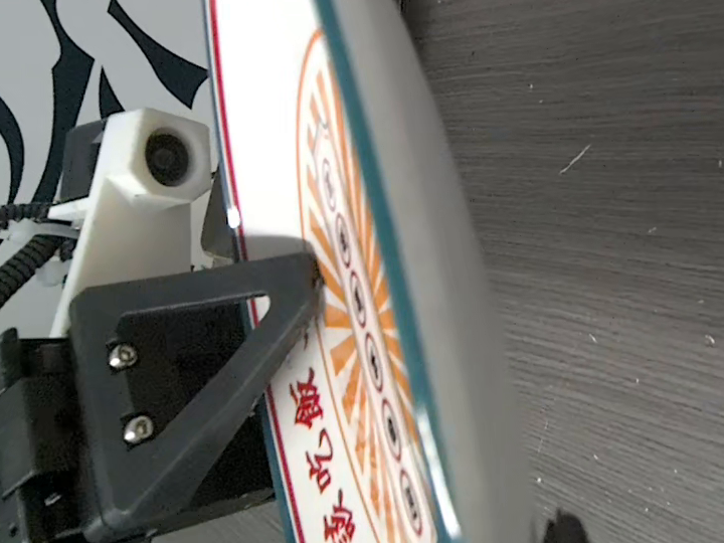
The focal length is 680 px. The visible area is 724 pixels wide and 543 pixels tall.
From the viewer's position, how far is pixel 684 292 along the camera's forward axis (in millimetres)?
275

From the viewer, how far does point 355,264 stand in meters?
0.160

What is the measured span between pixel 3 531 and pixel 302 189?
0.395ft

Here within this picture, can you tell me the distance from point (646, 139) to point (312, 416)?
19.8 centimetres

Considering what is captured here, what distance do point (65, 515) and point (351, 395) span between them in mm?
95

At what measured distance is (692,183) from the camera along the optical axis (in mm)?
275

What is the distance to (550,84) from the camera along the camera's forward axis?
1.165ft

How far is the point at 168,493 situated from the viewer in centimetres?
21.5

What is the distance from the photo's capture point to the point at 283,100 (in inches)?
7.12

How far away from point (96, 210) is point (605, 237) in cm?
21.3

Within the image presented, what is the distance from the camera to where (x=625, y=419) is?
11.63 inches

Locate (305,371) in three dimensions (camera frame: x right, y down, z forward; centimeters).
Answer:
(-1.3, 2.5, 21.0)

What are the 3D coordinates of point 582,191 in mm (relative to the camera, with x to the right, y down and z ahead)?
(113, -37, 329)

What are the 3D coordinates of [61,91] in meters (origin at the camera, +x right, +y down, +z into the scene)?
(-0.258, -0.158, 0.676)

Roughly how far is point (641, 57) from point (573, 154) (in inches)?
2.31

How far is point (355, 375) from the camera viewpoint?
0.178 m

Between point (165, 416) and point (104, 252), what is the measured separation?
67 millimetres

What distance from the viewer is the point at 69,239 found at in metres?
0.287
